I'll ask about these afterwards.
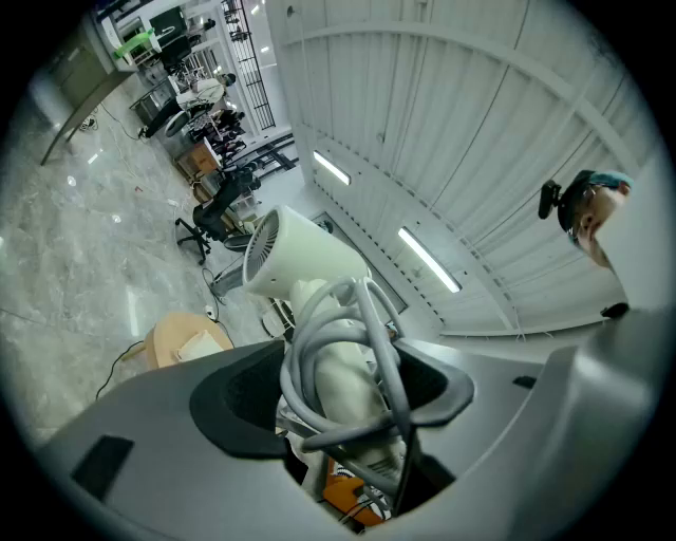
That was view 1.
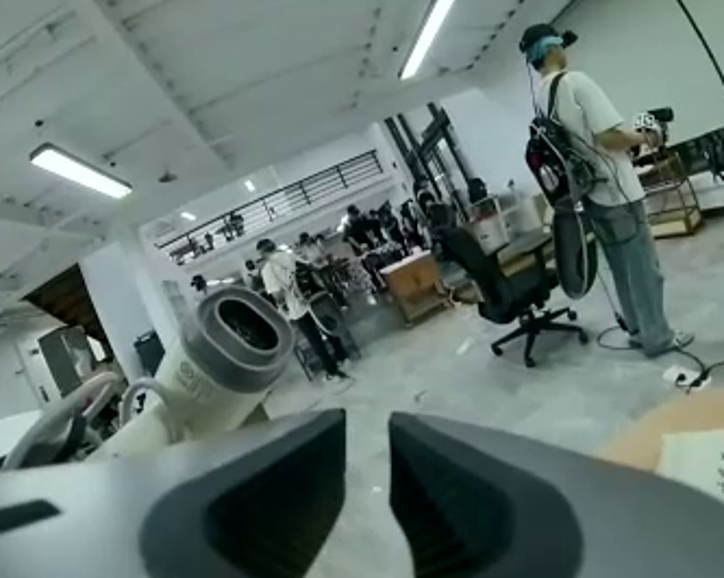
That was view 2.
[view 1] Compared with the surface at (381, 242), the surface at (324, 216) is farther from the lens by 0.77 m.
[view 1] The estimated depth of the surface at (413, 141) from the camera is 1.45 m.
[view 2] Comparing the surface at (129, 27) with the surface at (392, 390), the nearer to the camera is the surface at (129, 27).
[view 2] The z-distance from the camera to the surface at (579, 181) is 1.25 m.
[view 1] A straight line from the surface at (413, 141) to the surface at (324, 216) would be 3.12 m long.
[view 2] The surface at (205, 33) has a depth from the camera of 1.69 m.
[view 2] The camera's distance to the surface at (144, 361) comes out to 3.83 m.
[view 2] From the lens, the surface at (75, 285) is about 3.78 m away.
